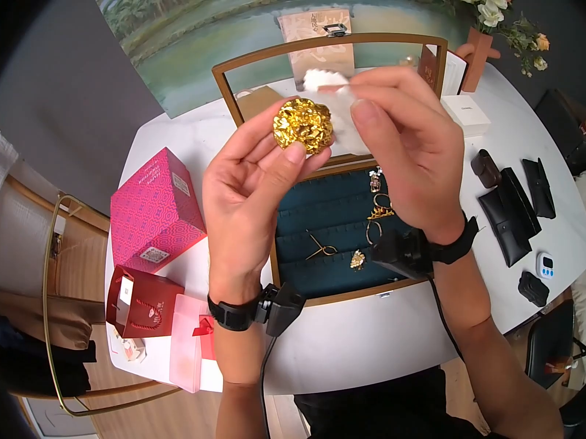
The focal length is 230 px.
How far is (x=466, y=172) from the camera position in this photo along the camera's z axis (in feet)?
1.313

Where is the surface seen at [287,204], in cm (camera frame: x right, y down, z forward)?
(-1.0, -2.9, 43.2)

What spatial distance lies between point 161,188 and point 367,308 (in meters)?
0.460

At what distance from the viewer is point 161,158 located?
17.49 inches

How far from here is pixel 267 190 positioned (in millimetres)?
146

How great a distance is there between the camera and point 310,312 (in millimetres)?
373

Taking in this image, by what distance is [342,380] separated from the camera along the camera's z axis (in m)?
0.314

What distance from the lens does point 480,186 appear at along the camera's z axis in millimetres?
373

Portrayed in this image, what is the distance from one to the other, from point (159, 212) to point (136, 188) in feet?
0.435

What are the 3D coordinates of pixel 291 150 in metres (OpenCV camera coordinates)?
(-0.001, -0.048, 0.150)

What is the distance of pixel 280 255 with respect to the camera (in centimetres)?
39.7

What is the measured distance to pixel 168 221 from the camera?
1.213ft

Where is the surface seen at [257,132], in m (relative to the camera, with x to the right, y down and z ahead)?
(-0.027, -0.064, 0.158)

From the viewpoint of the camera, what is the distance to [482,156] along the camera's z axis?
34.9 centimetres
